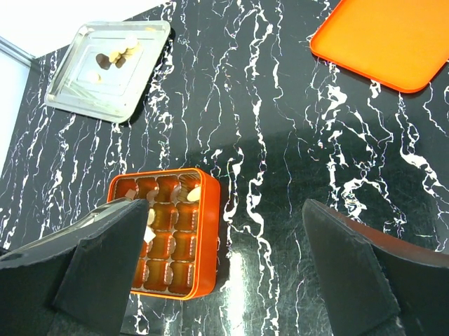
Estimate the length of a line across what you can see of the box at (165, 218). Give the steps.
True span ≈ 18.9 cm
Opposite edges: (161, 170), (173, 299)
Span in the image = √((173 − 161)² + (299 − 170)²) = 130 px
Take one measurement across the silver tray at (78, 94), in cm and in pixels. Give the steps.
True span ≈ 25.6 cm
Opposite edges: (84, 115), (126, 22)
Span in the image = √((126 − 84)² + (115 − 22)²) = 102 px
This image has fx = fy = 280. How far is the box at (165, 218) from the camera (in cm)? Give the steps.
Depth = focal length × true span / span in the image = 280 × 18.9 / 130 = 40.7 cm
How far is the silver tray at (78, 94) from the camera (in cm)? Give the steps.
Depth = focal length × true span / span in the image = 280 × 25.6 / 102 = 70.3 cm
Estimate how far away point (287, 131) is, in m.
0.429
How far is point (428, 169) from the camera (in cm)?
33.7
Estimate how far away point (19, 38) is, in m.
0.805
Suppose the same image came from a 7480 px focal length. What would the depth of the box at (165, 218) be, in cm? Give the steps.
Depth = focal length × true span / span in the image = 7480 × 18.9 / 130 = 1087.5 cm
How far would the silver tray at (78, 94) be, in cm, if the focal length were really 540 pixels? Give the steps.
Depth = focal length × true span / span in the image = 540 × 25.6 / 102 = 135.5 cm
